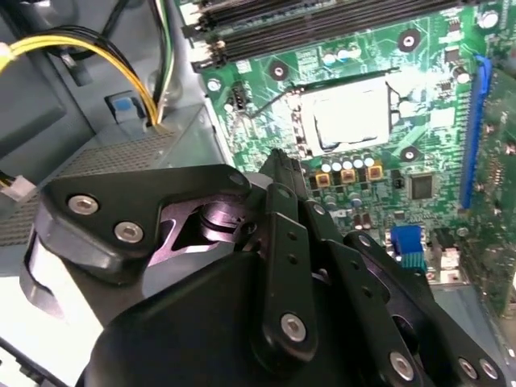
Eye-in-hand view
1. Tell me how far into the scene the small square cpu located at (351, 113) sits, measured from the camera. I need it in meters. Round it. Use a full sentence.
The distance from the camera to the small square cpu located at (351, 113) is 0.20 meters.
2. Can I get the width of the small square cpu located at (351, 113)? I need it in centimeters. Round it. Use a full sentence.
To fit around the small square cpu located at (351, 113), the fingers should spread 6 centimeters.
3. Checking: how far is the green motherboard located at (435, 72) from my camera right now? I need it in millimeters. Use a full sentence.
In this image, the depth of the green motherboard located at (435, 72) is roughly 187 millimeters.
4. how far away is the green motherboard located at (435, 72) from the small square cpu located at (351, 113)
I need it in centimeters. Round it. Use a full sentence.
The Euclidean distance from the small square cpu located at (351, 113) to the green motherboard located at (435, 72) measures 5 centimeters.
